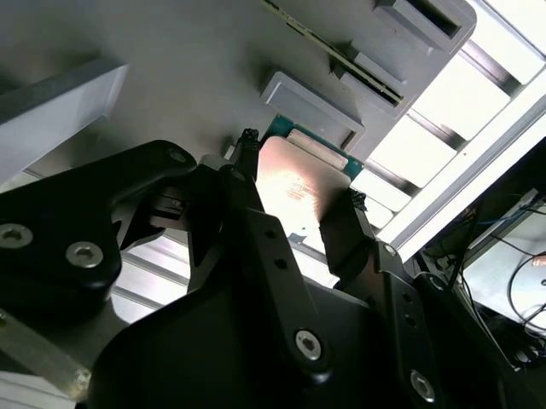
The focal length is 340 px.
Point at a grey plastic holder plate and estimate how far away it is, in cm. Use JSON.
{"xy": [310, 110], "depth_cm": 17.8}
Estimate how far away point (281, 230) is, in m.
0.089
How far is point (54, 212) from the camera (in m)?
0.069
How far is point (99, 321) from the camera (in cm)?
6.3
